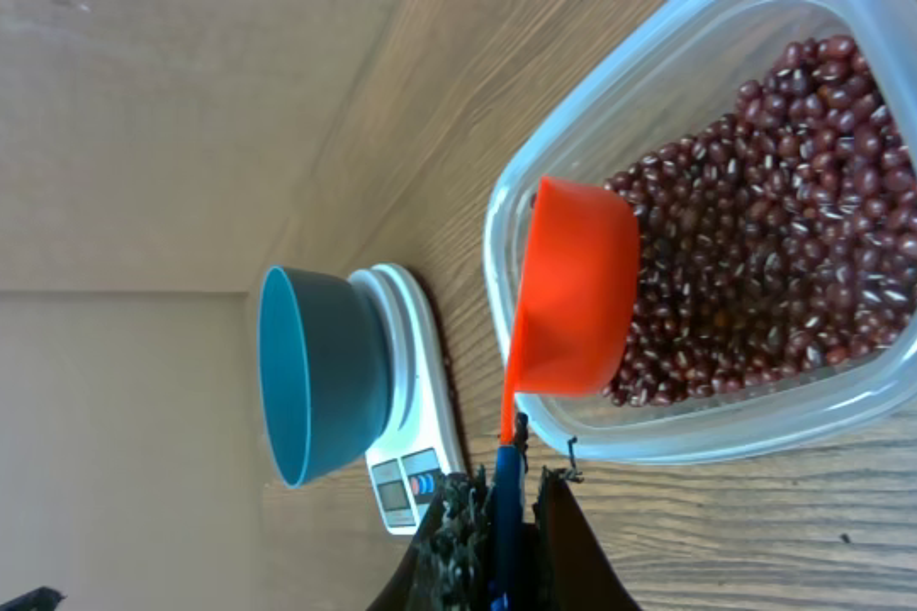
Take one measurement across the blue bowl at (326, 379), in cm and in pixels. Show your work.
True size ~ 13.9 cm
Opposite edges: (318, 274), (331, 470)
Size in pixels = sqrt((331 - 318)**2 + (470 - 274)**2) = 196 px
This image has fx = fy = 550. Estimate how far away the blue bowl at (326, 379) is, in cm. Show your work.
Distance from the camera = focal length * true size / size in pixels = 550 * 13.9 / 196 = 39.0 cm
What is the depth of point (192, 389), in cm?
106.6
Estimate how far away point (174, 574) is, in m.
0.983
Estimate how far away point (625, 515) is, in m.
0.273
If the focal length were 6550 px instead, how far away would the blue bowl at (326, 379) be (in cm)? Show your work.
Distance from the camera = focal length * true size / size in pixels = 6550 * 13.9 / 196 = 464.5 cm
